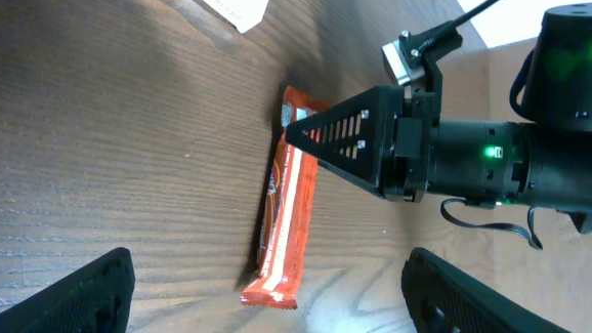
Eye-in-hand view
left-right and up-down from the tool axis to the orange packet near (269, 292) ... 0.1in to the right / 5.4in down
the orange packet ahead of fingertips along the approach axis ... 4.3in
